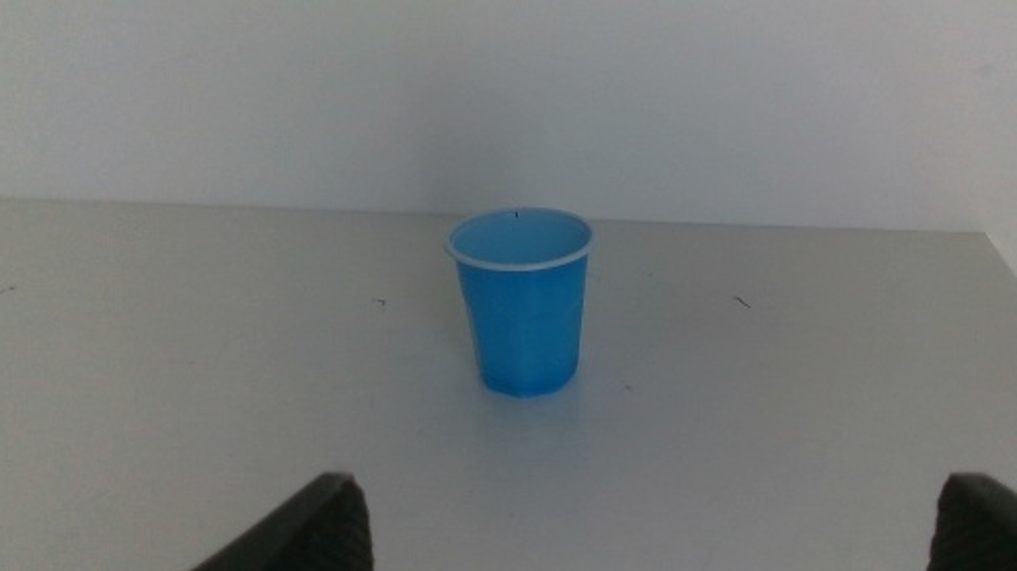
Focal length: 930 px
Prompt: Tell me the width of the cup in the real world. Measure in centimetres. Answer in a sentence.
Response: The true width of the cup is 5.5 centimetres.

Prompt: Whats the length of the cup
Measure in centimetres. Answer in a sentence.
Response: The physical length of the cup comes to roughly 9.2 centimetres.

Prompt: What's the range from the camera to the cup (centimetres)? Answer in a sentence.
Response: The cup sits 41.4 centimetres from the camera.

